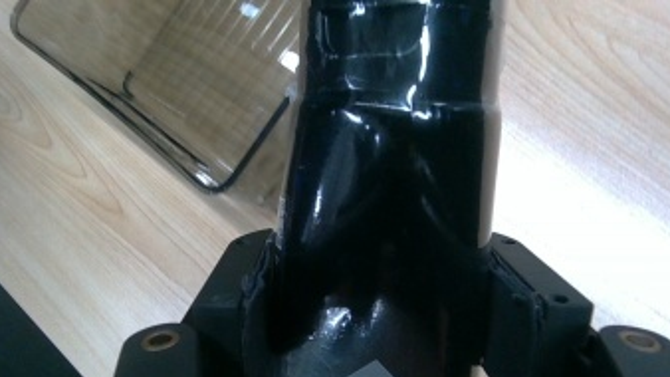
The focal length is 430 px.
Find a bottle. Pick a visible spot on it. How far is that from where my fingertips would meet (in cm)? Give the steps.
Where the fingertips would meet: at (368, 262), depth ≈ 11.2 cm
Bottle: at (377, 332), depth ≈ 7.7 cm
Forward = object depth - fingertip depth = 7.7 - 11.2 = -3.5 cm
Right of the fingertips ≈ -0.1 cm
Down from the fingertips ≈ 1.0 cm
Straight-line distance = sqrt(forward^2 + right^2 + down^2) = sqrt((-3.5)^2 + (-0.1)^2 + 1.0^2) = 3.6 cm
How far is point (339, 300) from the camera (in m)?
0.079
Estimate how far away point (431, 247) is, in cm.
7.7
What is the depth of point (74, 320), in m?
0.283
